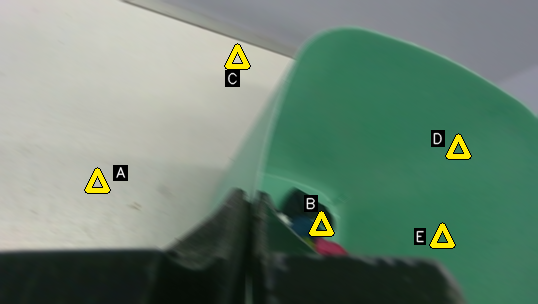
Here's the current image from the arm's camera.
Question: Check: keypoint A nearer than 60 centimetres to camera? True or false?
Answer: true

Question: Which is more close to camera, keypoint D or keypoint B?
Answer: keypoint D

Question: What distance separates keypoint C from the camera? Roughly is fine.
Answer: 50 centimetres from the camera.

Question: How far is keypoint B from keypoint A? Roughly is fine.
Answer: Roughly 27 centimetres in a straight line.

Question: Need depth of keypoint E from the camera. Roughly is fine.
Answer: I'd estimate 29 centimetres.

